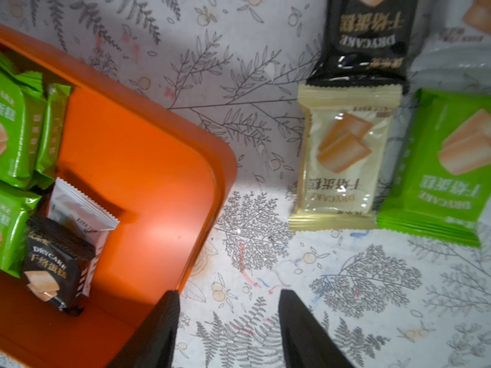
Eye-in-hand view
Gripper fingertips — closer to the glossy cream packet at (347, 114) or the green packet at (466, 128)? glossy cream packet
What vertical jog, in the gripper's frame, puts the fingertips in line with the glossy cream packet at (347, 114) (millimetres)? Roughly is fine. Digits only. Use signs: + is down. -69
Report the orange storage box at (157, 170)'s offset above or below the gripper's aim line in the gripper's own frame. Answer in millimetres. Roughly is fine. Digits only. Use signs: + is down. -26
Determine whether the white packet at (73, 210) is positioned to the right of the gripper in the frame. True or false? false
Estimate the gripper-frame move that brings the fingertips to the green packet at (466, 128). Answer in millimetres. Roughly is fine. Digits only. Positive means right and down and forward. [127, -63, 50]
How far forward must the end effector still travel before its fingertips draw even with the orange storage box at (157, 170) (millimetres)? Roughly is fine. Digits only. 82
